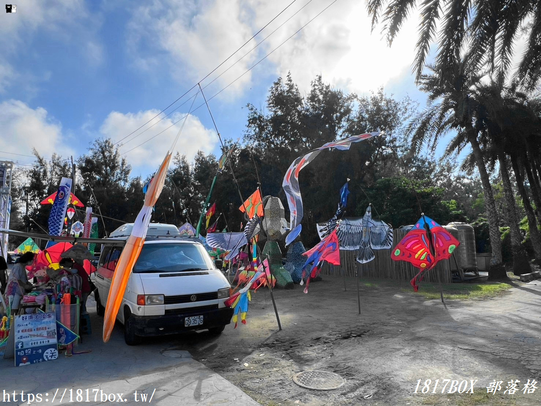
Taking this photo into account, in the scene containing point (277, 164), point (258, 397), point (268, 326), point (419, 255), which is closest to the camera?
point (258, 397)

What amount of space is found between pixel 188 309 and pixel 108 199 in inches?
1483

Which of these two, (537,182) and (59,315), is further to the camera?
(537,182)

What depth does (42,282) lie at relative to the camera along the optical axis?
28.9 ft

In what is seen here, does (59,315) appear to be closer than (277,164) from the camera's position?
Yes

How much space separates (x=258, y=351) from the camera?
242 inches

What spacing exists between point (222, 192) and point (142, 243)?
24.3 meters

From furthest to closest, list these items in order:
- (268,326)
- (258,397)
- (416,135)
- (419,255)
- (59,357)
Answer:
1. (416,135)
2. (419,255)
3. (268,326)
4. (59,357)
5. (258,397)

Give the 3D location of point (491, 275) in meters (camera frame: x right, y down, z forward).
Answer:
(8.86, 2.90, 14.71)

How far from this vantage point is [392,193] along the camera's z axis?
21781 mm

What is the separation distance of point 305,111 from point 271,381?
78.7ft

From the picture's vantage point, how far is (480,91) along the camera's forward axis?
15227 mm

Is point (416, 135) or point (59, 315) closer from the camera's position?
point (59, 315)

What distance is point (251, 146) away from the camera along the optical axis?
95.2 feet

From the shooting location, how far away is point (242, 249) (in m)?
14.0

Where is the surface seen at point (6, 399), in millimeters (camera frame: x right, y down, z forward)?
(-3017, 2249, 4191)

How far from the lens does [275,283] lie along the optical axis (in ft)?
45.5

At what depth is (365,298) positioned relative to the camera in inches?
432

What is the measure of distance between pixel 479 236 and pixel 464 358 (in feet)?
62.0

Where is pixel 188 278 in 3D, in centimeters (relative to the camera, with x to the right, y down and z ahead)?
(-148, 137, 666)

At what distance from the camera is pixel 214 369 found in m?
5.37

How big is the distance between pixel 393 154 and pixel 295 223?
2054 centimetres

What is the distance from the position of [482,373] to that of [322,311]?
482cm
